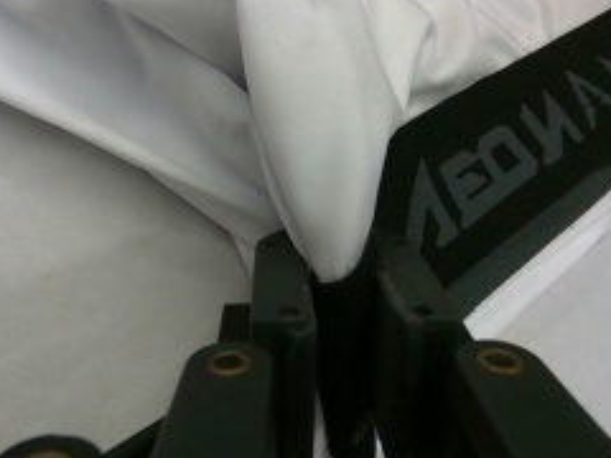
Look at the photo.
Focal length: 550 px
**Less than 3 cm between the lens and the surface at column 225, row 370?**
No.

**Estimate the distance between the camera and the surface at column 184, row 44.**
10.0 cm.

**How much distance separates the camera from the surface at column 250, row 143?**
9.7 cm.

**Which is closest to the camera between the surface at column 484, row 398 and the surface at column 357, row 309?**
The surface at column 484, row 398.

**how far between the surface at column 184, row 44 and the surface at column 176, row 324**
5.2 cm.

